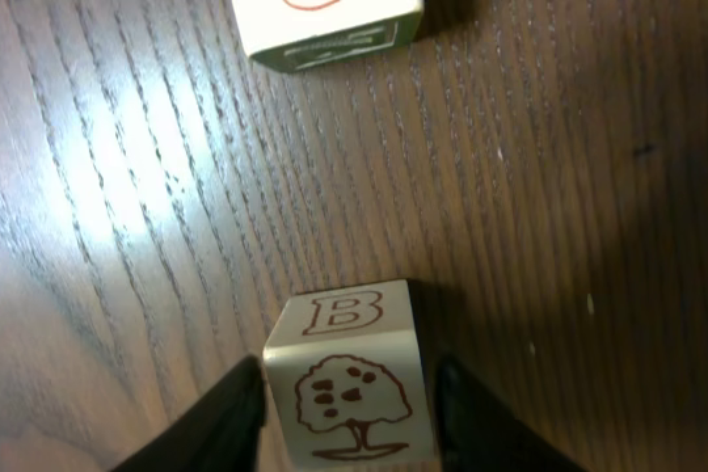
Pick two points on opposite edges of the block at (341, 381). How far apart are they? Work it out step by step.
Physical size ≈ 2.9 cm
Opposite edges: (272, 393), (421, 368)
Size in pixels = √((421 − 272)² + (393 − 368)²) = 151 px
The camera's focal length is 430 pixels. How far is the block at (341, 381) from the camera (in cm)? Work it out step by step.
Depth = focal length × physical size ÷ size in pixels = 430 × 2.9 ÷ 151 = 8.3 cm
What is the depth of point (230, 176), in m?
0.10
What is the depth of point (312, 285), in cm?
10.9
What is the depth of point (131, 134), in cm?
10.3
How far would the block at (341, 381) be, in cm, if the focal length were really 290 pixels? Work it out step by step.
Depth = focal length × physical size ÷ size in pixels = 290 × 2.9 ÷ 151 = 5.6 cm
